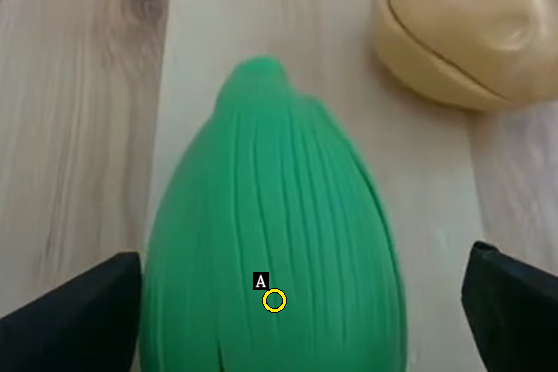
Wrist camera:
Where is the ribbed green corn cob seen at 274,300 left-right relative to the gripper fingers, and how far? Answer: 0.006 m left
